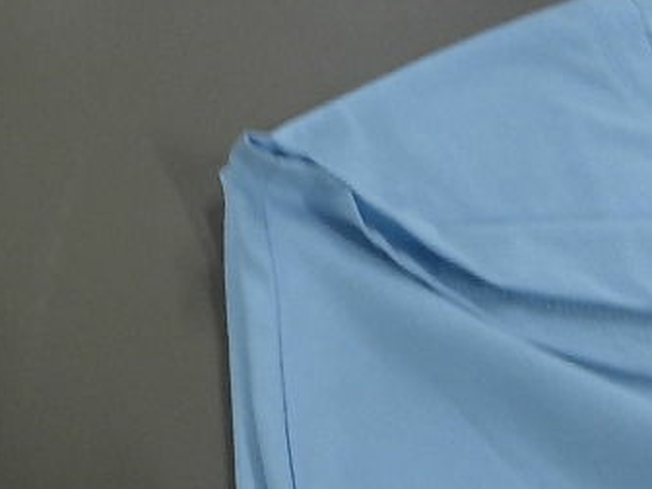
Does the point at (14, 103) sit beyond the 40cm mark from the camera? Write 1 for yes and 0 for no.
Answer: 0
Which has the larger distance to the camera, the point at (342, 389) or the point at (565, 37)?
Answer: point at (565, 37)
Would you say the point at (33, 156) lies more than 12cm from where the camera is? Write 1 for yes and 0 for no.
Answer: 1
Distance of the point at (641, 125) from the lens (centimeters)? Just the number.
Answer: 32.9
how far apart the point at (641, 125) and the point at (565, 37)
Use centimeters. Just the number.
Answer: 4.2
